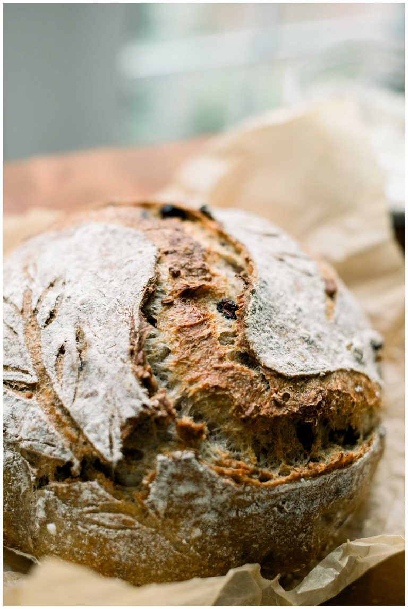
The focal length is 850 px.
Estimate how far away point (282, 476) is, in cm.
40.5
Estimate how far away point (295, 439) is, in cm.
41.7
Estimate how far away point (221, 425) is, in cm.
40.5
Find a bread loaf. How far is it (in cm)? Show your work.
Position in the image: (183, 394)
Endpoints: (3, 290), (360, 500)
Apparent span = √((360 - 3)² + (500 - 290)²) = 414 px
Actual span ≈ 20.0 cm
Depth = focal length × actual span / apparent span = 850 × 20.0 / 414 = 41.1 cm
